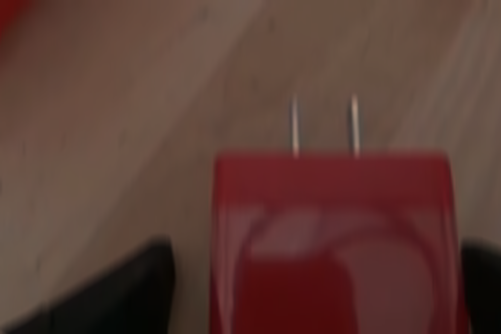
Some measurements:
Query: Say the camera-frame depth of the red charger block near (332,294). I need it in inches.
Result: about 3.5 in
